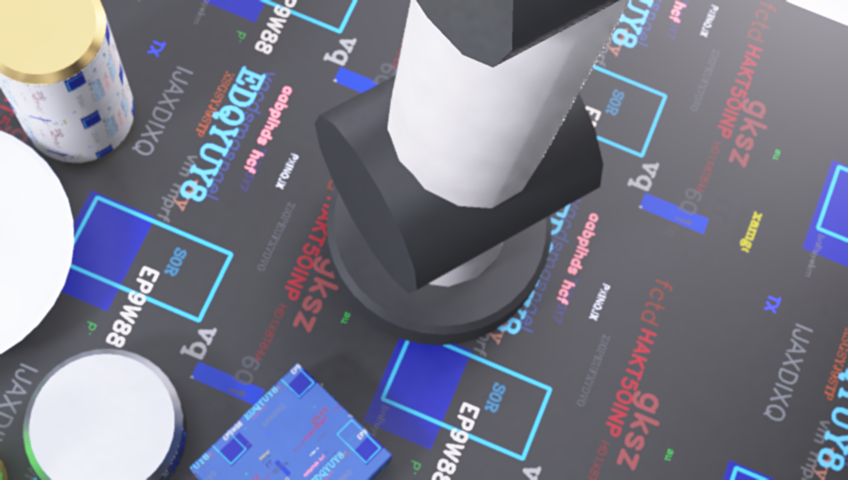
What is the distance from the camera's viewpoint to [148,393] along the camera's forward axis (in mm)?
748

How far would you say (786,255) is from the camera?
835mm

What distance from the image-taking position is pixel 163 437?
0.741 m

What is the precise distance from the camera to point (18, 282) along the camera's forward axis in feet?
2.600

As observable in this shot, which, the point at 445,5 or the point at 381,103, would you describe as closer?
the point at 445,5

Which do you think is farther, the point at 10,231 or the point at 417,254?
the point at 10,231

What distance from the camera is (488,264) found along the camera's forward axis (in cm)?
77.9

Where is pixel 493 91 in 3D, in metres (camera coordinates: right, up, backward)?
(0.025, 0.054, -0.504)

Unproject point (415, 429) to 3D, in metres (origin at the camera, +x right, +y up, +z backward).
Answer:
(-0.005, -0.109, -0.787)

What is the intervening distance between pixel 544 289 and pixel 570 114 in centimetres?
18.9

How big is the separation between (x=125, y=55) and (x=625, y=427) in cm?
37.7

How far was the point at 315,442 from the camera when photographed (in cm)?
75.3

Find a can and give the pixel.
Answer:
(105, 420)

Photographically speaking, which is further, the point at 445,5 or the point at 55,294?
the point at 55,294

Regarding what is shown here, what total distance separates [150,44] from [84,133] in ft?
0.310

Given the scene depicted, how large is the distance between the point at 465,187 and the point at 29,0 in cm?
26.9

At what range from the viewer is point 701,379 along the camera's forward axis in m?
0.808

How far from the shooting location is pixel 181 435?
0.747 metres
